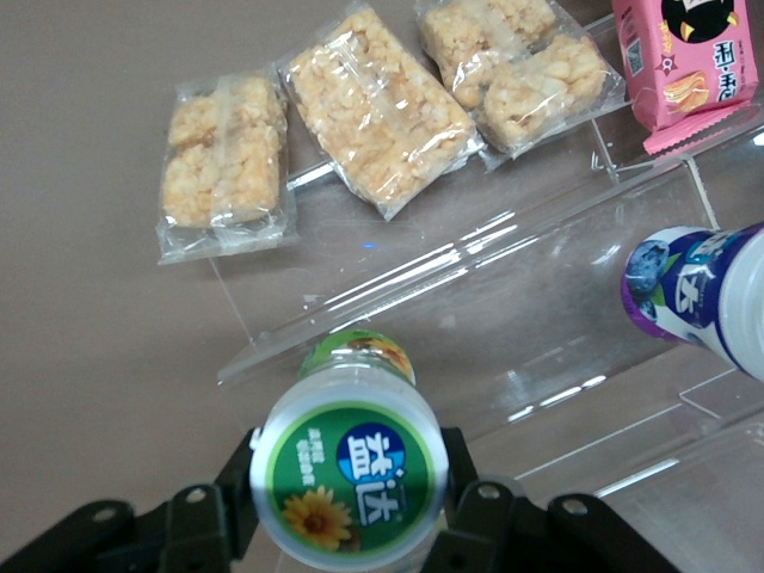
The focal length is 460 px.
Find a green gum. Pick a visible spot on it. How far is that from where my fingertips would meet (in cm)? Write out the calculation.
Where the fingertips would meet: pixel (358, 445), depth ≈ 15.5 cm
Green gum: pixel (349, 476), depth ≈ 12.1 cm
Forward = object depth - fingertip depth = 12.1 - 15.5 = -3.4 cm
Right of the fingertips ≈ 0.0 cm
Down from the fingertips ≈ -0.3 cm
Total distance = √(forward² + right² + down²) = √((-3.4)² + 0.0² + (-0.3)²) = 3.4 cm
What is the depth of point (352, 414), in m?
0.120
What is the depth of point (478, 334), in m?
0.279
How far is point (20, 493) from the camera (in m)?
0.301
